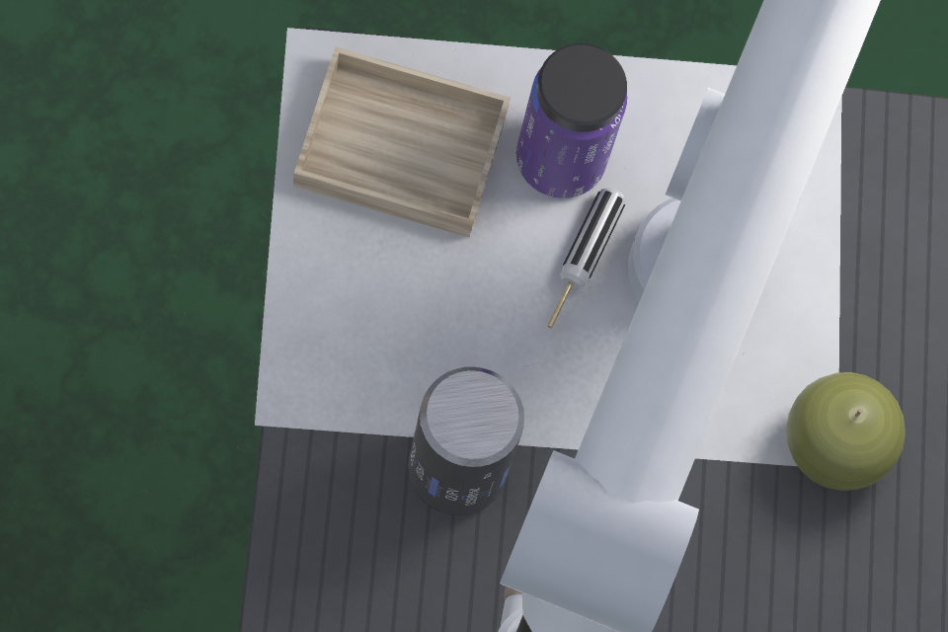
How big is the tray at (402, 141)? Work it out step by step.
Actual size ≈ 12.8 cm
Opposite edges: (312, 116), (490, 167)
Apparent size = √((490 - 312)² + (167 - 116)²) = 185 px
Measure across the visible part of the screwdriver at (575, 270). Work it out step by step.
Actual size ≈ 10.9 cm
Opposite edges: (549, 327), (615, 189)
Apparent size = √((615 - 549)² + (327 - 189)²) = 153 px
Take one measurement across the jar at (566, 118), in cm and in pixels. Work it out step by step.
Actual size ≈ 6.2 cm
Opposite edges: (527, 106), (616, 135)
Apparent size = √((616 - 527)² + (135 - 106)²) = 94 px
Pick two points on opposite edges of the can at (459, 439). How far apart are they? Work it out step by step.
Actual size ≈ 6.4 cm
Opposite edges: (416, 427), (514, 455)
Apparent size = √((514 - 416)² + (455 - 427)²) = 102 px
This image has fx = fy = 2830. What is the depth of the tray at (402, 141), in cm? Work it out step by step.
Distance from the camera = focal length · actual size / apparent size = 2830 · 12.8 / 185 = 195.8 cm
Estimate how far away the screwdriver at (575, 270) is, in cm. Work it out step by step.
Distance from the camera = focal length · actual size / apparent size = 2830 · 10.9 / 153 = 201.6 cm
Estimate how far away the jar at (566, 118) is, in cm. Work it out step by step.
Distance from the camera = focal length · actual size / apparent size = 2830 · 6.2 / 94 = 186.7 cm
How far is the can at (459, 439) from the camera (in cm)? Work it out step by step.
Distance from the camera = focal length · actual size / apparent size = 2830 · 6.4 / 102 = 177.6 cm
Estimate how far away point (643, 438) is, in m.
1.387
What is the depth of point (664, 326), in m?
1.400
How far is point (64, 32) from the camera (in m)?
2.925
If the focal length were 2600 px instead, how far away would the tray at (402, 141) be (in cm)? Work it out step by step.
Distance from the camera = focal length · actual size / apparent size = 2600 · 12.8 / 185 = 179.9 cm
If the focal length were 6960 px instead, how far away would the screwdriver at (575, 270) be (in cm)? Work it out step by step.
Distance from the camera = focal length · actual size / apparent size = 6960 · 10.9 / 153 = 495.8 cm
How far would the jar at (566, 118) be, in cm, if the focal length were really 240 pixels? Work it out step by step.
Distance from the camera = focal length · actual size / apparent size = 240 · 6.2 / 94 = 15.8 cm
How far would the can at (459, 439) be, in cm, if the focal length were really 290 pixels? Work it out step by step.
Distance from the camera = focal length · actual size / apparent size = 290 · 6.4 / 102 = 18.2 cm
